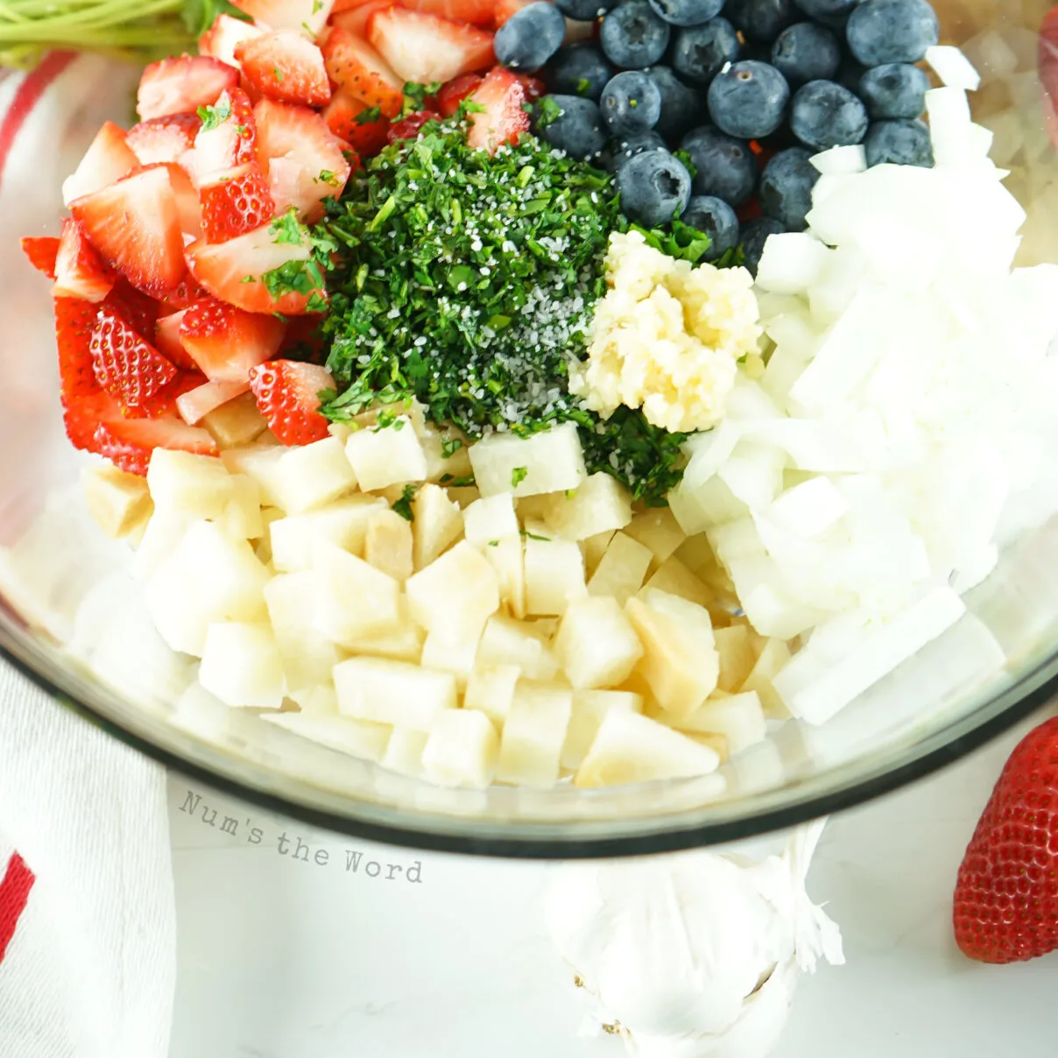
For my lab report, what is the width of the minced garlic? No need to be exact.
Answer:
0.03m.
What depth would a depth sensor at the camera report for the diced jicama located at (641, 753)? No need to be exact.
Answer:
0.41m.
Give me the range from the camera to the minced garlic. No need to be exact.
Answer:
0.44m.
